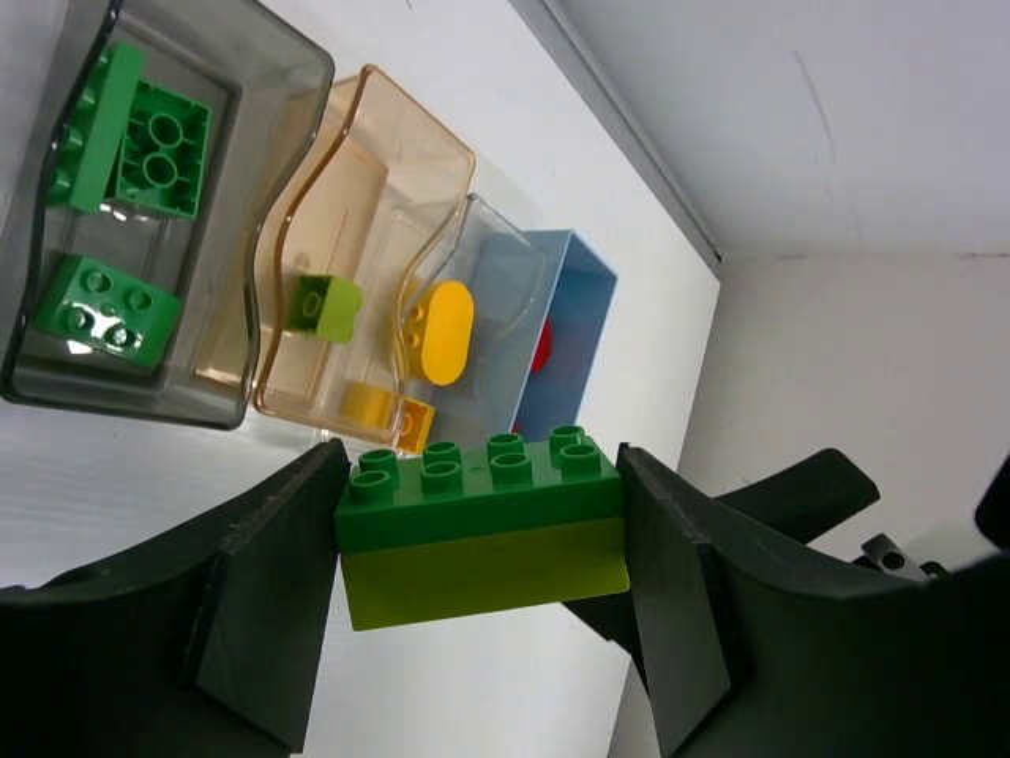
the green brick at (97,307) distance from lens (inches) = 9.3
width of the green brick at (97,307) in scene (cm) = 3.1
